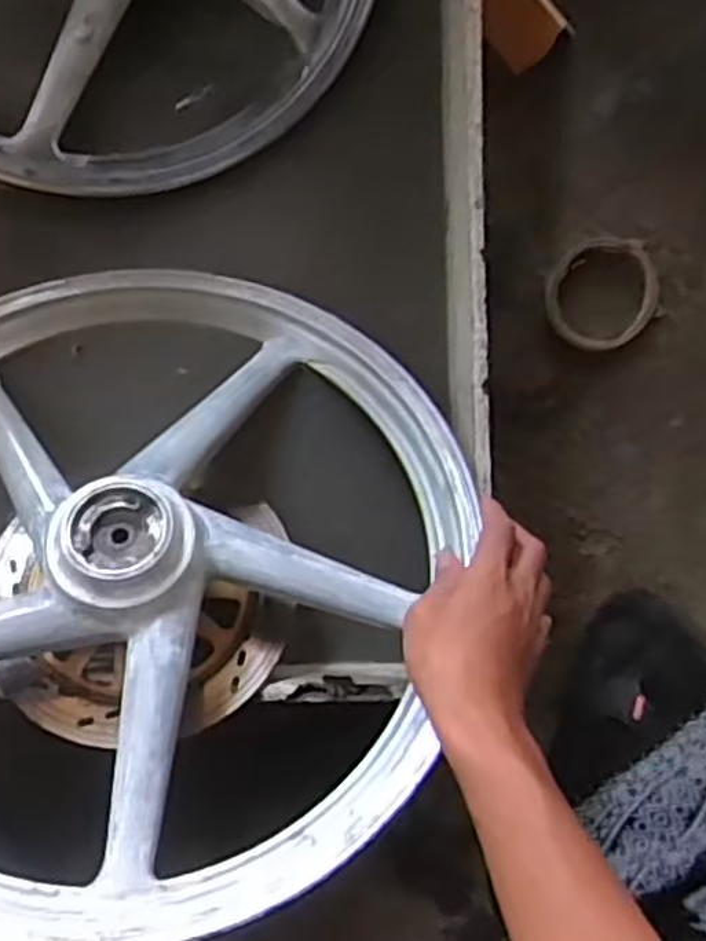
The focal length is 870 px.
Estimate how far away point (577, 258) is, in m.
0.66
